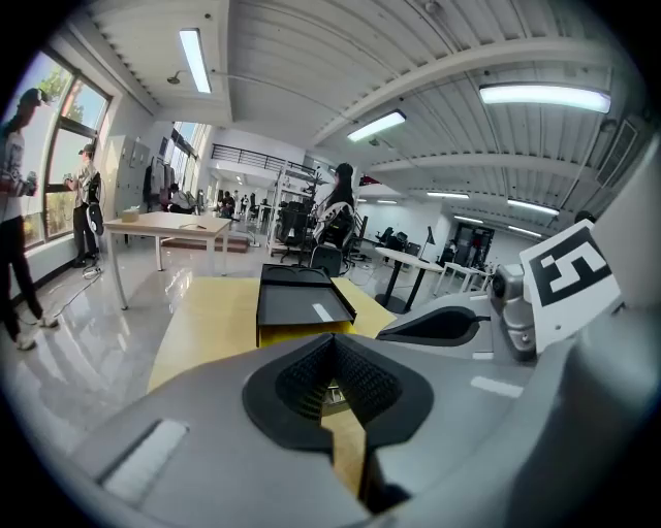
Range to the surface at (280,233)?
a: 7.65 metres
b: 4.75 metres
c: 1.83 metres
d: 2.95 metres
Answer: b
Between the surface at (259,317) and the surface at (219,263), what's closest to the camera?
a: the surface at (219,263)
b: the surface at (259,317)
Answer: b
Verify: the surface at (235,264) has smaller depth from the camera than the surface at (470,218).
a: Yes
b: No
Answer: a
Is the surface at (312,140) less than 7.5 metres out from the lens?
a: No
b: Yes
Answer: b
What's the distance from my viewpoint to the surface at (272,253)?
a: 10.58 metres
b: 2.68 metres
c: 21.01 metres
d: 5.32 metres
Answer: d
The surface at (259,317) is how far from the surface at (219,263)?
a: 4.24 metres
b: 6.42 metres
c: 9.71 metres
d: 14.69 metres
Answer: a
